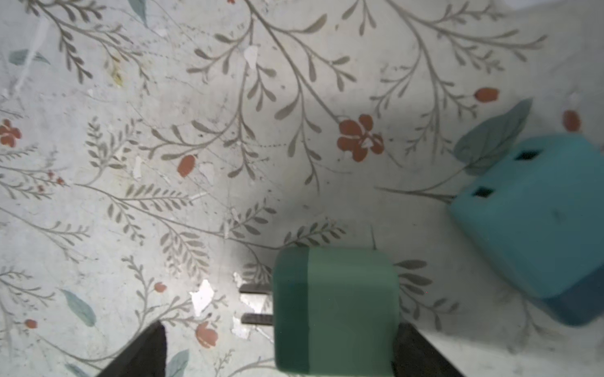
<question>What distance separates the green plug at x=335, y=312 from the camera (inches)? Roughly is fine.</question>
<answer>4 in</answer>
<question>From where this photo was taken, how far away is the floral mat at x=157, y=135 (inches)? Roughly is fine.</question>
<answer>5 in</answer>
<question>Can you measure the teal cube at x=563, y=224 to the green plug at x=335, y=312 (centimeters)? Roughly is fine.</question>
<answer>7 cm</answer>
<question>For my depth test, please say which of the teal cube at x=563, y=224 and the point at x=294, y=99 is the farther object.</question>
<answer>the point at x=294, y=99</answer>
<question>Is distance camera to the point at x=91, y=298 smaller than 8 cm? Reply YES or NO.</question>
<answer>NO</answer>
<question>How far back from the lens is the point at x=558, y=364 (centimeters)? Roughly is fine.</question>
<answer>12 cm</answer>
